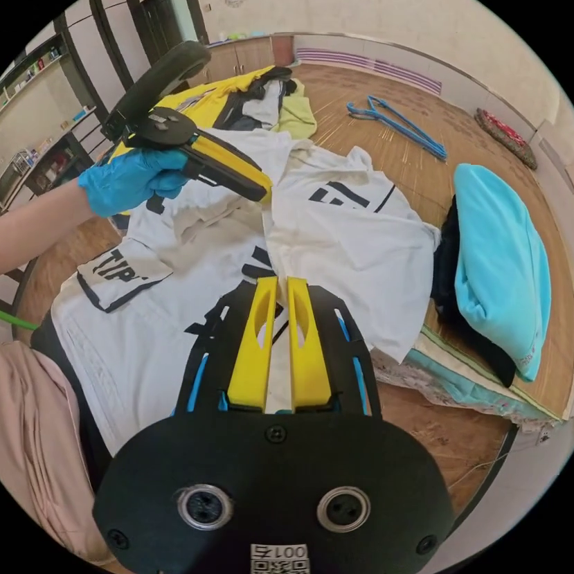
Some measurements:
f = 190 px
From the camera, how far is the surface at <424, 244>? 23.9 centimeters from the camera.
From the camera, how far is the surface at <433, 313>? 23.6 centimeters from the camera.
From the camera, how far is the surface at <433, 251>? 24.4 centimeters from the camera.
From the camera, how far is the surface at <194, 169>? 12.9 centimeters from the camera.
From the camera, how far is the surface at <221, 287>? 24.6 centimeters from the camera.
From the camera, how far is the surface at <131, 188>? 12.6 centimeters from the camera.
